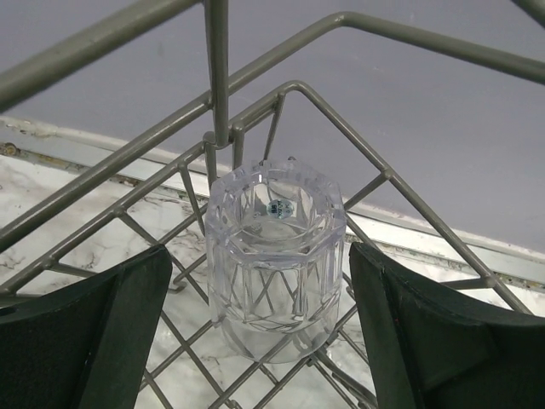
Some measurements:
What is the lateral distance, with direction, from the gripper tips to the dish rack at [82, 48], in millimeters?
24 mm to the left
